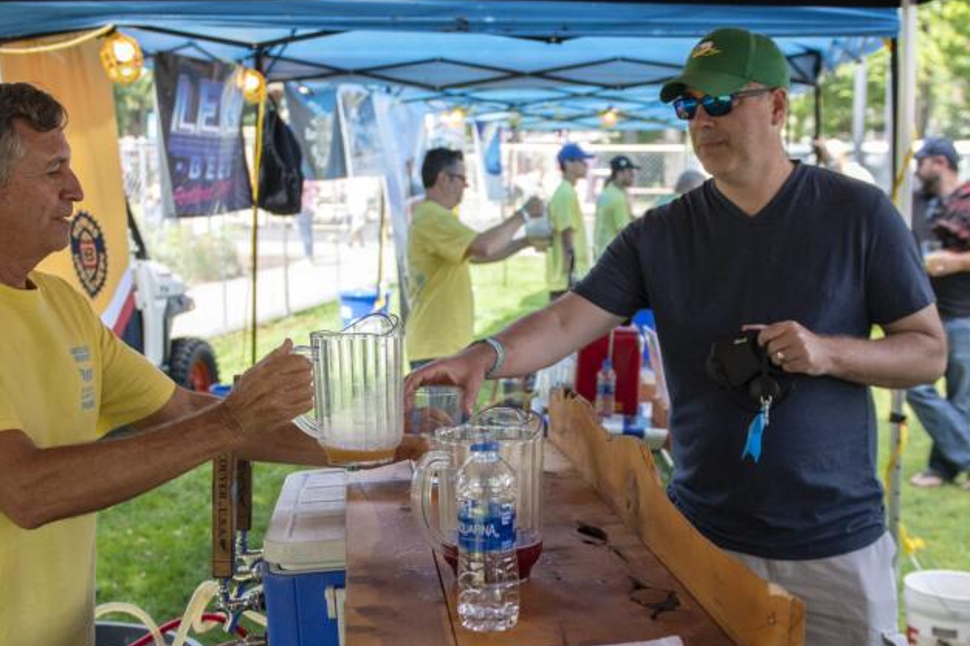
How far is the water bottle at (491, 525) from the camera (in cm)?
159.0
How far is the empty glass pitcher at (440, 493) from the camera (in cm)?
179.9
